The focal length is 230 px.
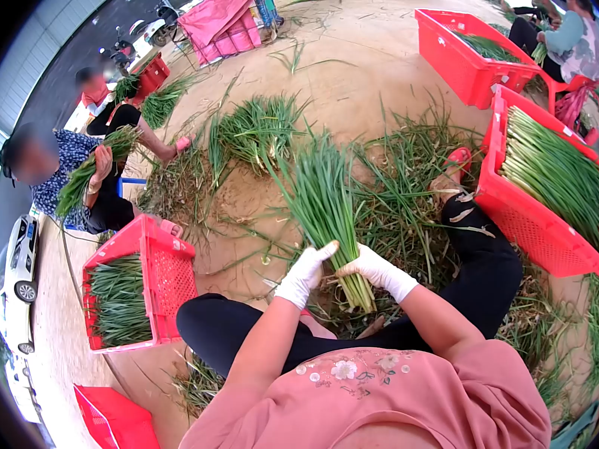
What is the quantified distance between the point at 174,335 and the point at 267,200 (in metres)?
0.589

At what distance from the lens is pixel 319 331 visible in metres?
0.597

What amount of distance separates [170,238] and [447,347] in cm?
86.2

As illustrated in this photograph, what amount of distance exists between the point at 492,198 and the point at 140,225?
107.0 centimetres

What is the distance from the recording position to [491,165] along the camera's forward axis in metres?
0.375

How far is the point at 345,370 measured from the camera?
0.251 meters

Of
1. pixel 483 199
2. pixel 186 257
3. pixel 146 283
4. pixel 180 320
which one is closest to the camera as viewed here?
pixel 180 320

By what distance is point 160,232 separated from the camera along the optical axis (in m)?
0.682

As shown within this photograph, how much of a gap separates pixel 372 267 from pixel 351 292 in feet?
0.260

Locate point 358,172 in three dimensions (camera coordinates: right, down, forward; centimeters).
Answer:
(21.4, -18.8, 80.5)

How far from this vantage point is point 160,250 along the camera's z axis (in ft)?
2.329

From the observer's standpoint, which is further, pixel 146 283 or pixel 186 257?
pixel 186 257

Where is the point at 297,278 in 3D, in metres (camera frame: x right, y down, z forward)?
(-0.005, 0.103, 0.433)

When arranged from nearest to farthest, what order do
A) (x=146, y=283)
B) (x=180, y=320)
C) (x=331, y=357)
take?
(x=331, y=357)
(x=180, y=320)
(x=146, y=283)

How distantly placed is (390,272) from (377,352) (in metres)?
0.175

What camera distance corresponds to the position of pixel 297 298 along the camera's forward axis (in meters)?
0.420

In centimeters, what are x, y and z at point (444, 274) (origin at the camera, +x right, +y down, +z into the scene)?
(43.0, 15.0, 57.6)

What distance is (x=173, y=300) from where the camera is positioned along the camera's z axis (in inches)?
26.54

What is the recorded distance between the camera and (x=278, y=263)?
0.773 meters

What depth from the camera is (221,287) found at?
811 mm

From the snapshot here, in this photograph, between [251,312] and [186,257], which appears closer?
[251,312]

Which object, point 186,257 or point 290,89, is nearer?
point 186,257

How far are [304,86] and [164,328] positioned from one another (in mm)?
1199
